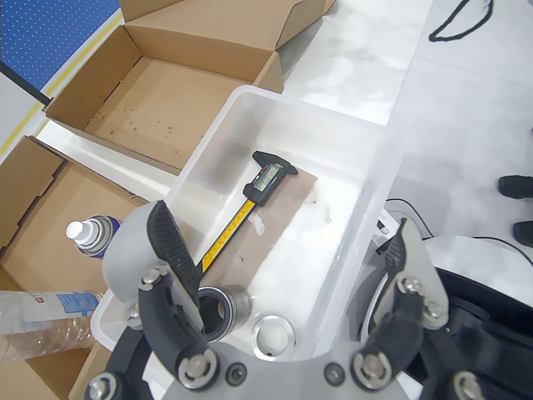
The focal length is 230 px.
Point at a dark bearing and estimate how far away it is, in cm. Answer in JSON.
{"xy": [228, 304], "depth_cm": 21.4}
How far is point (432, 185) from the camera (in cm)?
106.4
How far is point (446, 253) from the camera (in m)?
0.650
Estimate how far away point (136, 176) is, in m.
0.358
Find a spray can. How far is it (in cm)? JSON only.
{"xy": [90, 236], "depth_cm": 21.0}
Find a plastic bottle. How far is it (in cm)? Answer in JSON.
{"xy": [43, 317], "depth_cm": 20.1}
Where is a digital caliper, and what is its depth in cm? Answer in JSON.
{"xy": [262, 181], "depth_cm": 31.5}
